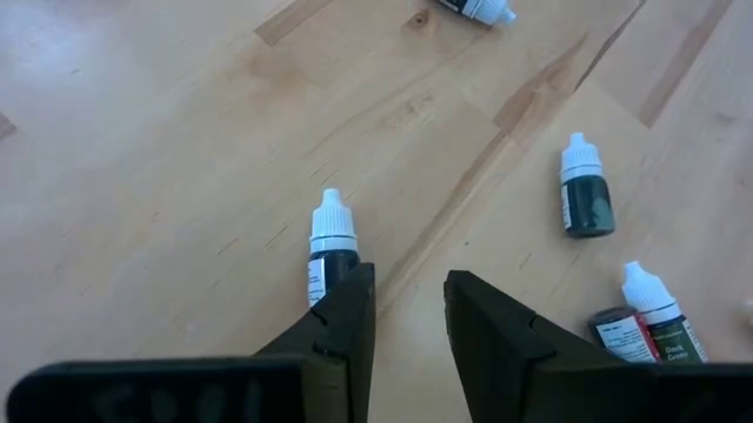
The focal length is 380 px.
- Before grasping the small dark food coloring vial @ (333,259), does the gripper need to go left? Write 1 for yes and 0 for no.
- 1
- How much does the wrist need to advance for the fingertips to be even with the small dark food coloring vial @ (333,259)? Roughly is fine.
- About 2 centimetres
